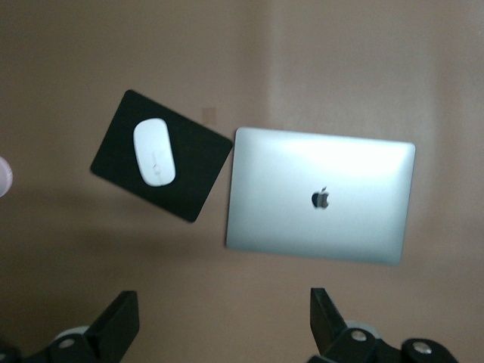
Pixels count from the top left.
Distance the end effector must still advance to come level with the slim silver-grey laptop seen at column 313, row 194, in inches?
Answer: 13.3 in more.
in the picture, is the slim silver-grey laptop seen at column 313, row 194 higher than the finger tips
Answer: Yes.
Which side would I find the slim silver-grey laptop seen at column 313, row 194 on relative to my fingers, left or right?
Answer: right
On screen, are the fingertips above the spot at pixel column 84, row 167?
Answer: No.
